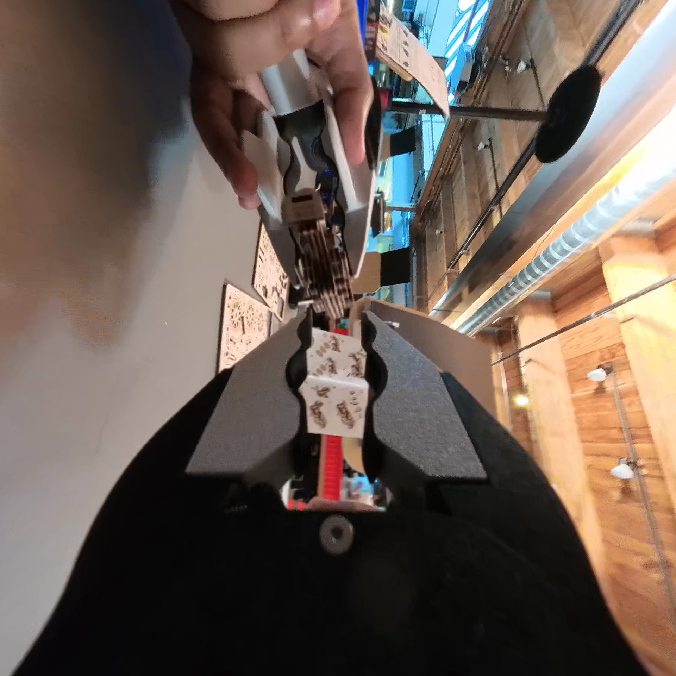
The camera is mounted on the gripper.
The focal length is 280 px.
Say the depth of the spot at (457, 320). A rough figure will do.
4.8 m.
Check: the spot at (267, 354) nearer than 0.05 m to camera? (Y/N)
N.
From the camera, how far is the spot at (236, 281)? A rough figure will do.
0.3 m.
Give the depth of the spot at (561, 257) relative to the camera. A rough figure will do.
2.5 m.
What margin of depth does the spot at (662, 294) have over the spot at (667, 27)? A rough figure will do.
0.7 m.
